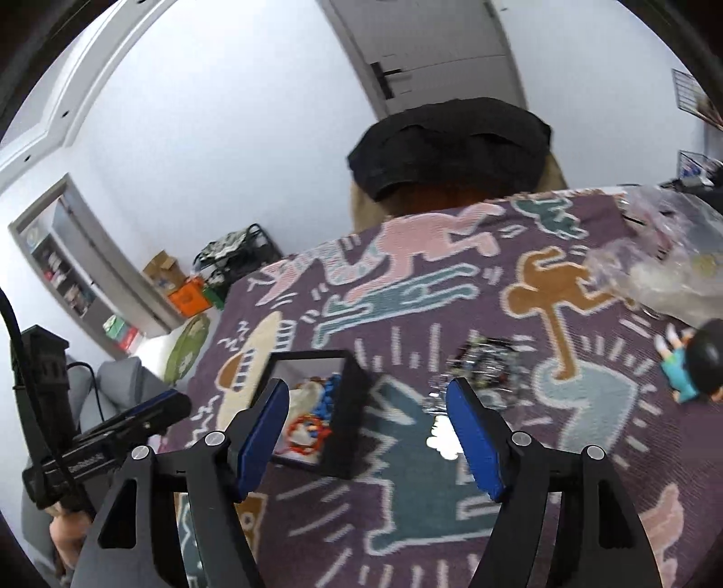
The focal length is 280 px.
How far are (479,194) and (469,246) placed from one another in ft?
0.77

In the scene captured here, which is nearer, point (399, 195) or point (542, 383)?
point (542, 383)

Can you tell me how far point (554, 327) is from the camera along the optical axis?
24.3cm

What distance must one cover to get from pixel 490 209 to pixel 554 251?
0.13 m

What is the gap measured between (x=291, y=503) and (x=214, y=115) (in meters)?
1.92

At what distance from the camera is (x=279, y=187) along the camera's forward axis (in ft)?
5.27

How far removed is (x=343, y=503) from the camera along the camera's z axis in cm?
21.1

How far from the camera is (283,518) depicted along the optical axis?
214 mm

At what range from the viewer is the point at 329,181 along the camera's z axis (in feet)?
5.17

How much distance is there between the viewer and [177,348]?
2.10m

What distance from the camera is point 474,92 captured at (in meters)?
1.09

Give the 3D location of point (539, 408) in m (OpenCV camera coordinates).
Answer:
(0.153, 0.085, 0.201)

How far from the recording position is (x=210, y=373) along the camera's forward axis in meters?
0.41

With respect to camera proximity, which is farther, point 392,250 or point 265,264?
point 265,264

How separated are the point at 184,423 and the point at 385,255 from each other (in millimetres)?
426

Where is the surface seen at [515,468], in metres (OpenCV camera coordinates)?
(0.042, 0.044, 0.061)

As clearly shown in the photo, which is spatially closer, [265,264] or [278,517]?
[278,517]
